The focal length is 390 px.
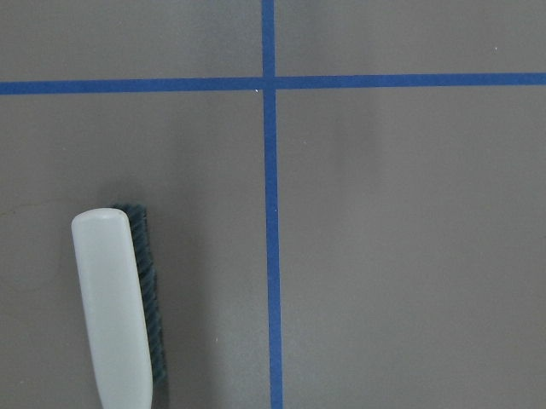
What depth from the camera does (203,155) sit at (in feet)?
1.030

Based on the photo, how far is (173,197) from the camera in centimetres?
31.5

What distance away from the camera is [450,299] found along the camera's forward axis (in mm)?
325

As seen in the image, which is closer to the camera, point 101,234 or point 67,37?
point 101,234

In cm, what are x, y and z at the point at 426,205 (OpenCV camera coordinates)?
(12.4, 0.2, 32.2)

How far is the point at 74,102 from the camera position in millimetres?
309

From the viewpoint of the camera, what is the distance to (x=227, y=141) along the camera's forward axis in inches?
12.37

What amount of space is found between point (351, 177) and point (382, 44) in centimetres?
10.9

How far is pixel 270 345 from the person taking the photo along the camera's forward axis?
12.64 inches

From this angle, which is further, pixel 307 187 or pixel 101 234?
pixel 307 187

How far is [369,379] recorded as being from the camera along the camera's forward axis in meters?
0.325

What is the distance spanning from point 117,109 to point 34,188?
9.0cm

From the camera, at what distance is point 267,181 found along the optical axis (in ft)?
1.038

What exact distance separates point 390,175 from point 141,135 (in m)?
0.202

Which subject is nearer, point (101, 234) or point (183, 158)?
point (101, 234)

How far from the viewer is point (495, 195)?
0.323m

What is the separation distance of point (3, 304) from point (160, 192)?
0.505ft

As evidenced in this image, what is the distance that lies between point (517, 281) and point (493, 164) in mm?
100

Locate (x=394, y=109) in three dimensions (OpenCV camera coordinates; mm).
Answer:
(97, -76, 318)

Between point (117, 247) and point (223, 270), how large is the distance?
8.8cm

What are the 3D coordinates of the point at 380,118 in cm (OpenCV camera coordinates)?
(8.5, -6.8, 31.8)
